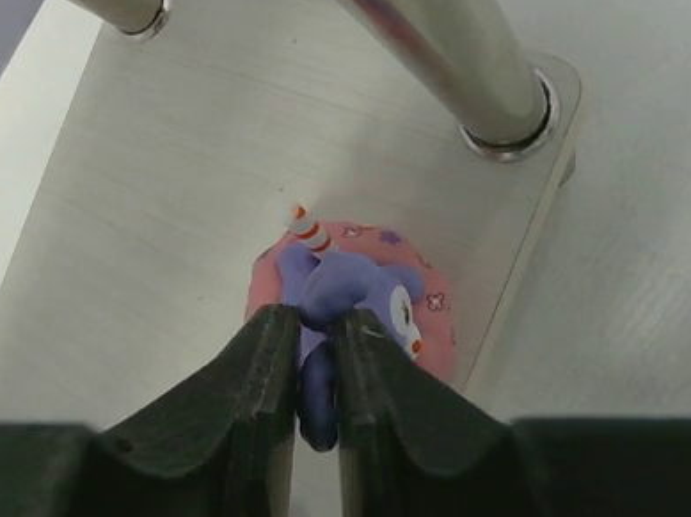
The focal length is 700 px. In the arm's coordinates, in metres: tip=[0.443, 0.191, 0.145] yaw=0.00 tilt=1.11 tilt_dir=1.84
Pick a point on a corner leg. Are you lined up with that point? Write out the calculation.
Corner leg: at (468, 50)
Spot straight below the gripper: (312, 295)
Error right in the picture ≈ 0.034 m
Error up in the picture ≈ 0.052 m
Picture right, in the arm's axes = (cos(yaw), sin(yaw)) = (cos(0.00), sin(0.00)) = (1.000, 0.000)
Picture up, in the arm's axes = (-sin(yaw), cos(yaw)) = (0.000, 1.000)
Move = error right * picture right + error up * picture up = 0.034 * (1.000, 0.000) + 0.052 * (0.000, 1.000) = (0.034, 0.052) m
New position = tip + move = (0.443, 0.191) + (0.034, 0.052) = (0.477, 0.243) m
Length of the move = sqrt(0.034^2 + 0.052^2) = 0.062 m
Lined up (within 0.02 m)? 0.062 >= 0.02, so no
